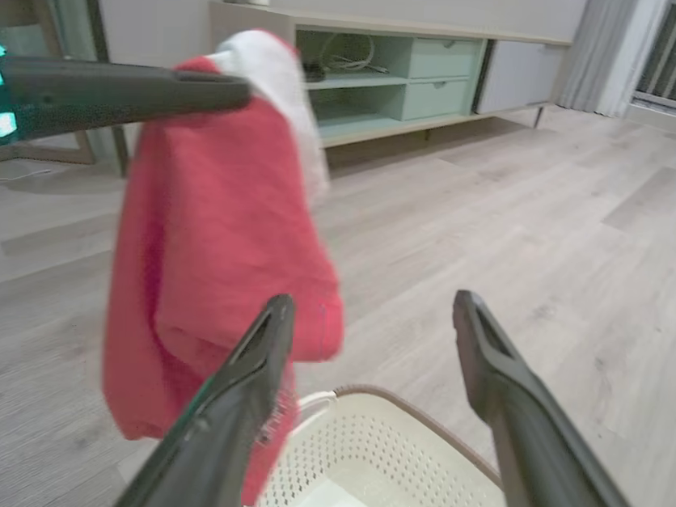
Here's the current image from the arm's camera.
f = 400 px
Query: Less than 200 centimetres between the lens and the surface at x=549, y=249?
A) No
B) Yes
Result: B) Yes
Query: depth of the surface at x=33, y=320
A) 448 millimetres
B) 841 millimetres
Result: B) 841 millimetres
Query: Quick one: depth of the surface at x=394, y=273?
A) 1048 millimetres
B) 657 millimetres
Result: A) 1048 millimetres
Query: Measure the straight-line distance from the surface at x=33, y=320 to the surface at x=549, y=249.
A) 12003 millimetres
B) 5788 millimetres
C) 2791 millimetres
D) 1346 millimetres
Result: D) 1346 millimetres
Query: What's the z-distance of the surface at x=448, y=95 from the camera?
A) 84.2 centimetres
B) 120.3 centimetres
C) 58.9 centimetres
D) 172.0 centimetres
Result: D) 172.0 centimetres
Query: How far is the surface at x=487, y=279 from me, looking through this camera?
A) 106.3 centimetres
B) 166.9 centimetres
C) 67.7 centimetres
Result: A) 106.3 centimetres
